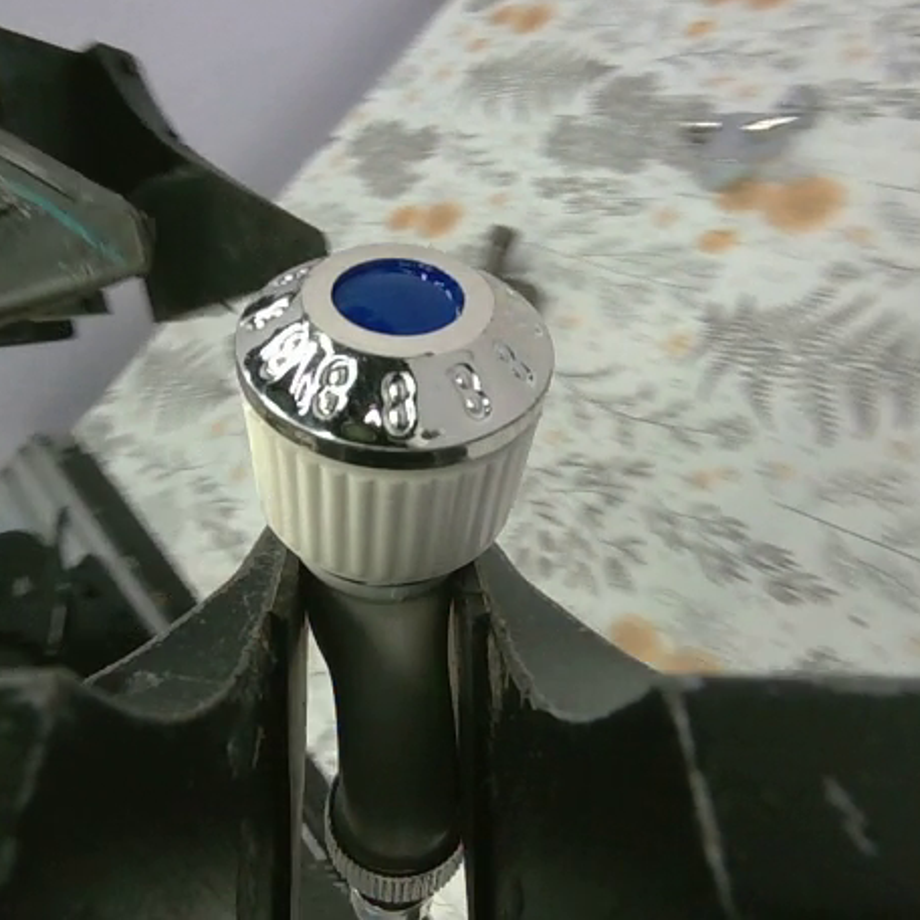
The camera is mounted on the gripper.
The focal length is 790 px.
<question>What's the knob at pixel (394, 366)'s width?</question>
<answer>About 3 cm.</answer>
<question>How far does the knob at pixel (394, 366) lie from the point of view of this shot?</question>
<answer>About 8 cm.</answer>
